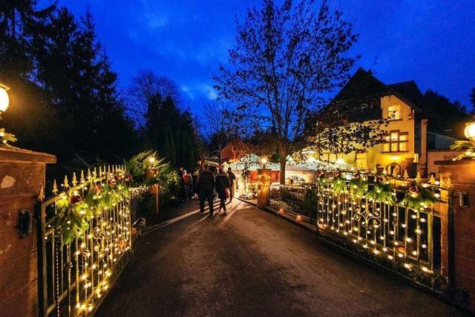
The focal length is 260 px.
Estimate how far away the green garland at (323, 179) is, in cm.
621.9
